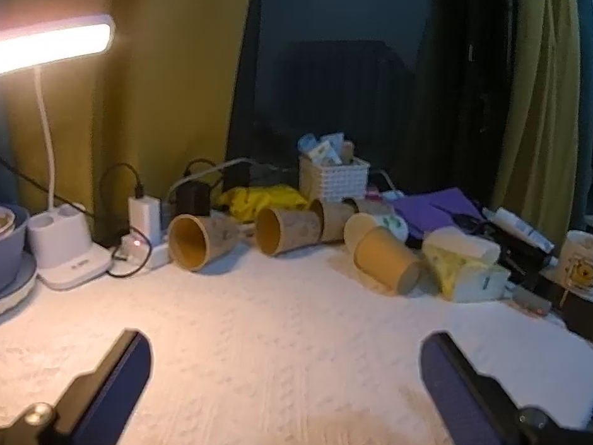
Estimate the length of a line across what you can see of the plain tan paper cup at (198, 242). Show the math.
True size ~ 9.5 cm
Opposite edges: (169, 242), (236, 242)
Apparent size = 236 - 169 = 67 px
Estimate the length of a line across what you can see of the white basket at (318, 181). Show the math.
True size ~ 12.0 cm
Opposite edges: (299, 178), (367, 180)
Apparent size = sqrt((367 - 299)**2 + (180 - 178)**2) = 68 px
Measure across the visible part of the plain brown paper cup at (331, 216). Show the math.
True size ~ 6.4 cm
Opposite edges: (329, 242), (333, 201)
Apparent size = sqrt((333 - 329)**2 + (242 - 201)**2) = 41 px
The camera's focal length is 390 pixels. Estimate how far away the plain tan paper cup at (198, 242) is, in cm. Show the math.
Depth = focal length * true size / apparent size = 390 * 9.5 / 67 = 55.3 cm
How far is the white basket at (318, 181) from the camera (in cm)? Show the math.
Depth = focal length * true size / apparent size = 390 * 12.0 / 68 = 68.8 cm
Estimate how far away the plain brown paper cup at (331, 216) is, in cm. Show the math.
Depth = focal length * true size / apparent size = 390 * 6.4 / 41 = 60.9 cm
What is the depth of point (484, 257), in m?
0.440
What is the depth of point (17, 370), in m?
0.281
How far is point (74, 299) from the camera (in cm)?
40.9
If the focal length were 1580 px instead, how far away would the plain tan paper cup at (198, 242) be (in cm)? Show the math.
Depth = focal length * true size / apparent size = 1580 * 9.5 / 67 = 224.0 cm
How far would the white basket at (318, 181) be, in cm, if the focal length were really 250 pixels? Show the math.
Depth = focal length * true size / apparent size = 250 * 12.0 / 68 = 44.1 cm
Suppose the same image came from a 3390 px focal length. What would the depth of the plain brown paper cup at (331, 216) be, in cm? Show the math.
Depth = focal length * true size / apparent size = 3390 * 6.4 / 41 = 529.2 cm
